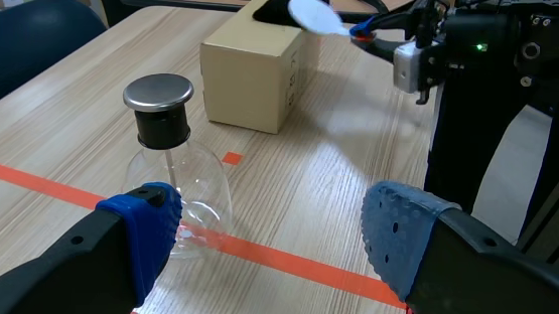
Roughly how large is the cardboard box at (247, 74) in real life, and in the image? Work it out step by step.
Physical span ≈ 13.4 cm
Edge pixels: (218, 121), (279, 26)
Span in the image = √((279 − 218)² + (121 − 26)²) = 113 px
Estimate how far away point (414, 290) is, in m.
0.108
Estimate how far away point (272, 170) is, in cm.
44.0
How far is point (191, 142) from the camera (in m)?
0.316
